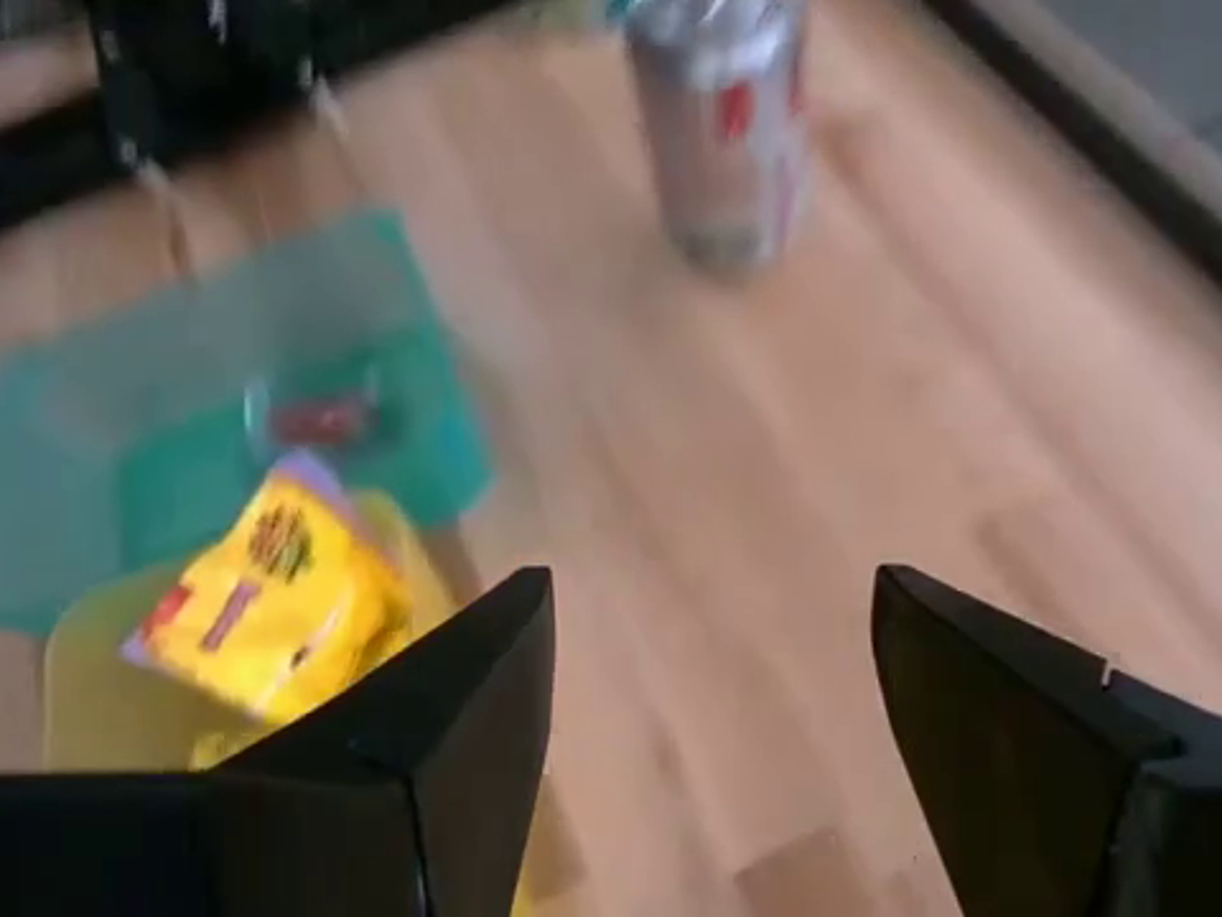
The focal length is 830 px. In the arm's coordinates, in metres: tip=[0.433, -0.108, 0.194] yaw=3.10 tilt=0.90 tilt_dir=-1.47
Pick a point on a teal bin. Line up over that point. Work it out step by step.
Teal bin: pixel (126, 431)
Going straight down, the gripper lands at: (782, 804)
Offset right in the picture ≈ -0.290 m
Offset up in the picture ≈ 0.165 m
Picture right, in the arm's axes = (cos(yaw), sin(yaw)) = (cos(3.10), sin(3.10)) = (-0.999, 0.042)
Picture up, in the arm's axes = (-sin(yaw), cos(yaw)) = (-0.042, -0.999)
Move = offset right * picture right + offset up * picture up = -0.290 * (-0.999, 0.042) + 0.165 * (-0.042, -0.999) = (0.283, -0.177) m
New position = tip + move = (0.433, -0.108) + (0.283, -0.177) = (0.716, -0.285) m
Length of the move = sqrt(0.283^2 + (-0.177)^2) = 0.334 m
Lined up to begin with (within 0.02 m)? 0.334 >= 0.02, so no
